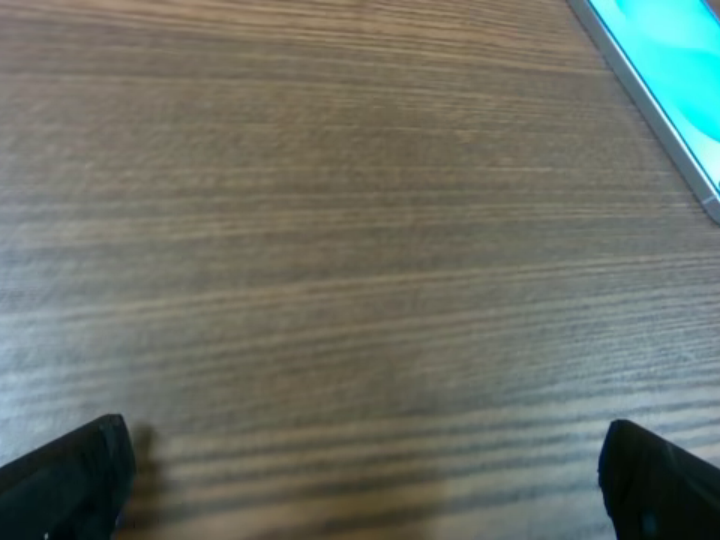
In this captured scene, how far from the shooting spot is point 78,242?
0.116m

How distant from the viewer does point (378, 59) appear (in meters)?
0.163

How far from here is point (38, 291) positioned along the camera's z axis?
109 mm

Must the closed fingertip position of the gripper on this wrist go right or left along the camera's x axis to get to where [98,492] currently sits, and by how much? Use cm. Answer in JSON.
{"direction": "left", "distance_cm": 4.8}

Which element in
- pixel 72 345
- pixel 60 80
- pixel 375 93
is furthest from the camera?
pixel 375 93

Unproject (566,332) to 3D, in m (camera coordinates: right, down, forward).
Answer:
(0.060, 0.018, 0.140)

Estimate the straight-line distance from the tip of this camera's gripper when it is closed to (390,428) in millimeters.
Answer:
22

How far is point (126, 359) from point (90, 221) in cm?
3.5

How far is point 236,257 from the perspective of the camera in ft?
0.406

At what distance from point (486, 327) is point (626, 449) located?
0.052 meters

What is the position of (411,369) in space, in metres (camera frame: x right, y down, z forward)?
(0.013, 0.025, 0.124)

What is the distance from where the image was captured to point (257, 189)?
13.3 cm

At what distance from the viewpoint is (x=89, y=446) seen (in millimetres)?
83

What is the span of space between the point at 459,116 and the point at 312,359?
0.096 metres

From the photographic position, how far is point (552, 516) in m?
0.118

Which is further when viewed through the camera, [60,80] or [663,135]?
[663,135]

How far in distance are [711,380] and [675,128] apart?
0.094 metres

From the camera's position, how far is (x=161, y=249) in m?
0.120

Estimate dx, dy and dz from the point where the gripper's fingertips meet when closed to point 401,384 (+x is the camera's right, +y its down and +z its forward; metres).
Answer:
(0.008, -0.005, 0.026)

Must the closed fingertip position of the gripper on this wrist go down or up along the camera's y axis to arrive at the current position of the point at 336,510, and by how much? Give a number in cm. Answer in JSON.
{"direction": "down", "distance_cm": 1.9}

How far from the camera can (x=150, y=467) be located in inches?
3.99

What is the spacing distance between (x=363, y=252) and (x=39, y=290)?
7.6cm

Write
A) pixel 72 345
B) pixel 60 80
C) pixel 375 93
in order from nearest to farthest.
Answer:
pixel 72 345 < pixel 60 80 < pixel 375 93

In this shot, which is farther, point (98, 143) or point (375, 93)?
point (375, 93)

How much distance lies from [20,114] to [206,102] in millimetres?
45

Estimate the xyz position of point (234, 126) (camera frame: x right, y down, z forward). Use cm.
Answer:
(-3.5, -4.1, 13.9)

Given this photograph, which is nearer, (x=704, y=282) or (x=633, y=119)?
(x=704, y=282)
